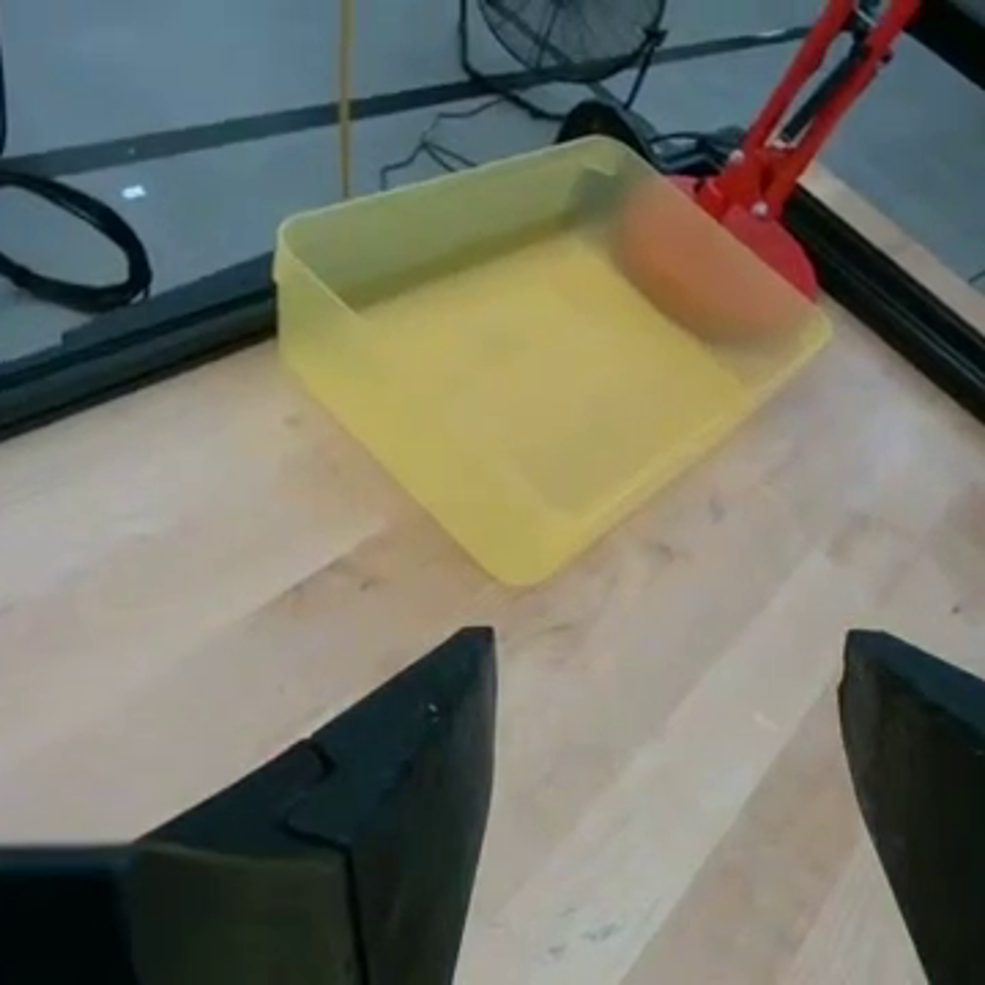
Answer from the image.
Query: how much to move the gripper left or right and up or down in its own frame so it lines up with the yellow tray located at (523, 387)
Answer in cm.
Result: The alignment correction needed for the yellow tray located at (523, 387) in the end effector's frame is 4.2cm left and 4.8cm down.
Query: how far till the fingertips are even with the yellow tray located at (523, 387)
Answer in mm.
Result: Estimated 364mm.
